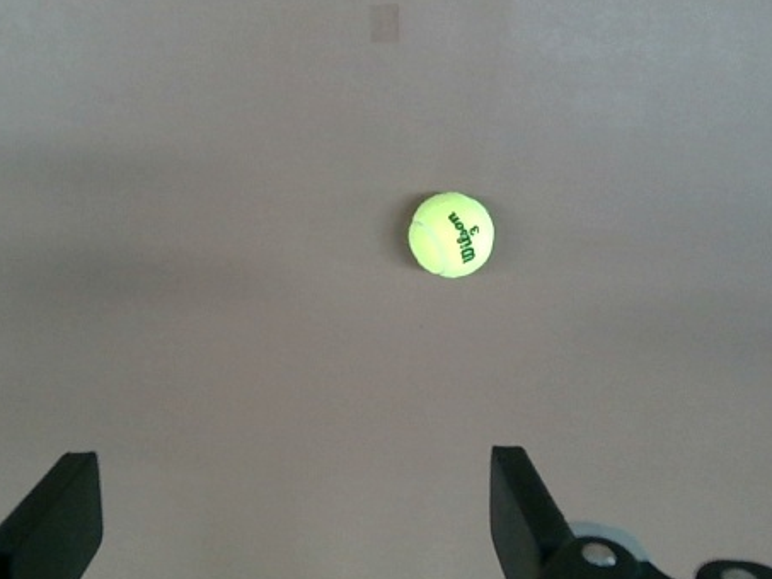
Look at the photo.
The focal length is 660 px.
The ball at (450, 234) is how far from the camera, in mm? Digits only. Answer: 507
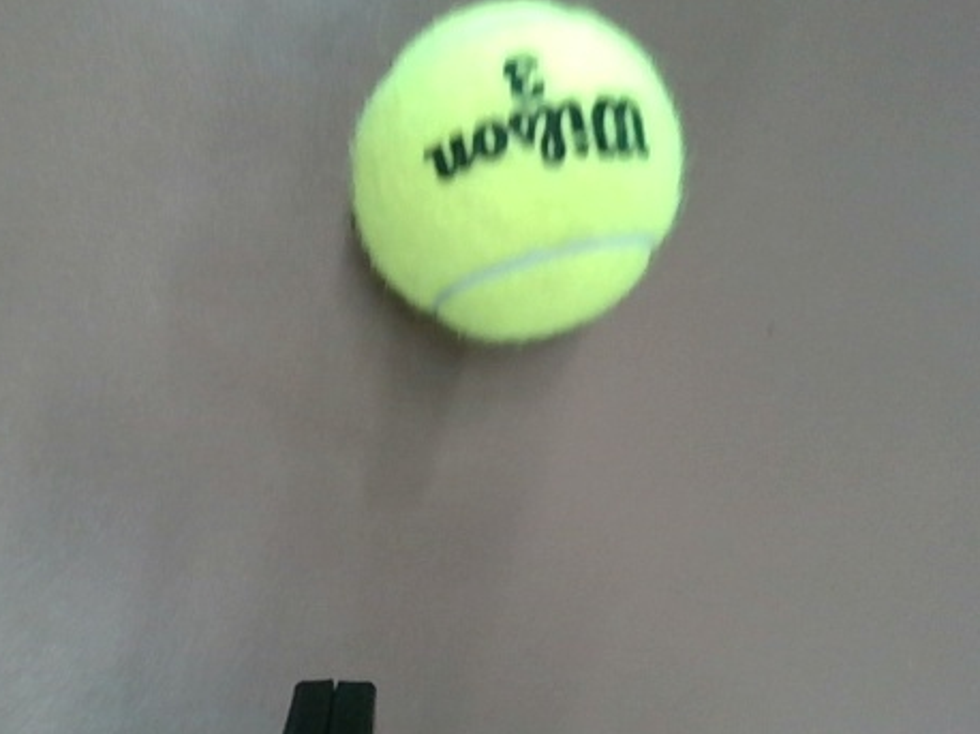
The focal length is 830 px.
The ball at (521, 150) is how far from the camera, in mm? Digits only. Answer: 145
